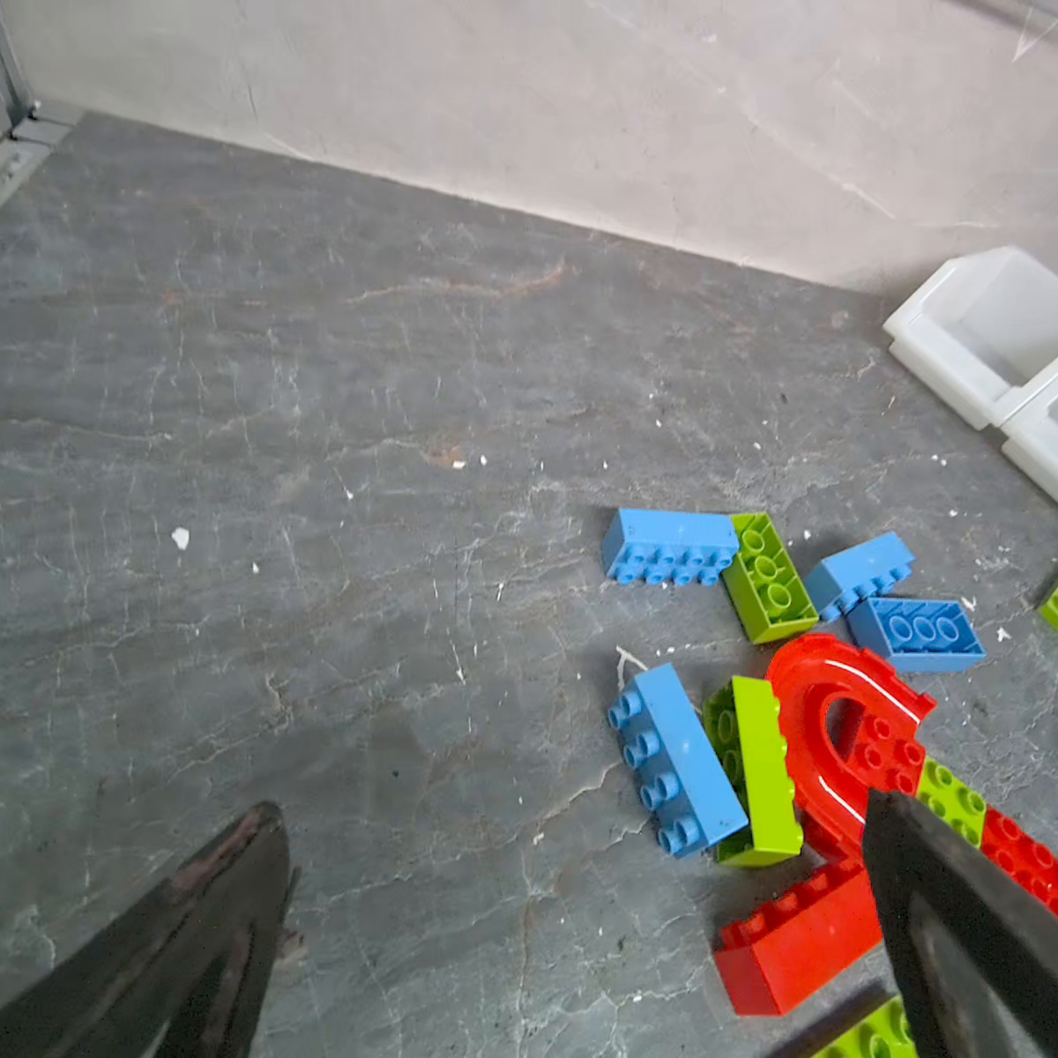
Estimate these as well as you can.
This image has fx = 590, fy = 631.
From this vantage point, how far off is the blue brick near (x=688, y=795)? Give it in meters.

Roughly 0.223 meters

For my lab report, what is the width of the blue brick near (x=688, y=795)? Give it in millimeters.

Roughly 34 millimeters

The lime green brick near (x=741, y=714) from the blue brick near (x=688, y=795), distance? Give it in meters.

Roughly 0.043 meters

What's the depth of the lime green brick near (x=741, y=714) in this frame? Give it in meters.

Roughly 0.250 meters

